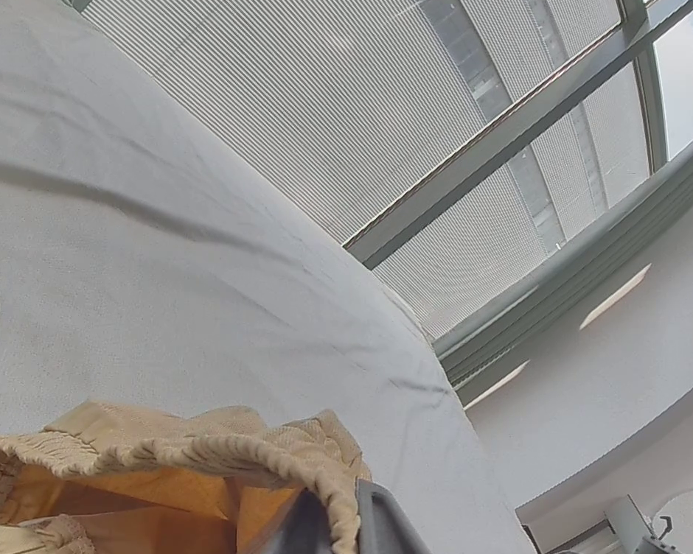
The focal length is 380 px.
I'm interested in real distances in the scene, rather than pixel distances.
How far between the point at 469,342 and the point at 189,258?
5.496ft

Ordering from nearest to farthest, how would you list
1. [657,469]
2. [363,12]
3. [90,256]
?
[90,256] < [363,12] < [657,469]

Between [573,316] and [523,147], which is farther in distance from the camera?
[573,316]

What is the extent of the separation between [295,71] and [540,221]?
1297 mm

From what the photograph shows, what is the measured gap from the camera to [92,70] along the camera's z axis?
0.62 metres

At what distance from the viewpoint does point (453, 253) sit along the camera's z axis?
5.511 ft

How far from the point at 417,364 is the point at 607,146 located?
1425mm

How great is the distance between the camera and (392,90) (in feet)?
4.17

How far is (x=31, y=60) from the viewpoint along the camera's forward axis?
448 millimetres

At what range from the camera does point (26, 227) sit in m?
0.30

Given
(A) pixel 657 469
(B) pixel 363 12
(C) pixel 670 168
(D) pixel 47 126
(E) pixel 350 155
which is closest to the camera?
(D) pixel 47 126

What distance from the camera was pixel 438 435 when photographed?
88.6 cm

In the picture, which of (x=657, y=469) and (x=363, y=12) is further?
(x=657, y=469)

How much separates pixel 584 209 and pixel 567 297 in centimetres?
48.9

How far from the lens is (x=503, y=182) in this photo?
1.52 meters

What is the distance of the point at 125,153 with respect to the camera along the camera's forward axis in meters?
0.54

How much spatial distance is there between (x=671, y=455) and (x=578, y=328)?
3.603 feet

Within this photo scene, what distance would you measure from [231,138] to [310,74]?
0.33m

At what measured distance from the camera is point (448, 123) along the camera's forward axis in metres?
1.41

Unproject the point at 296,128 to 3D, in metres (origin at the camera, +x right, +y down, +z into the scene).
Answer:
(-0.169, -0.509, 1.257)

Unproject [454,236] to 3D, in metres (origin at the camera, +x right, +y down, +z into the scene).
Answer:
(0.467, -0.178, 1.622)

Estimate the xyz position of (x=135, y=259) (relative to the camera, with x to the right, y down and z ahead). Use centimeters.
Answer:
(-24.9, -2.2, 41.5)

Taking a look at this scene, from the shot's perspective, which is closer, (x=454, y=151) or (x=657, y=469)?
(x=454, y=151)
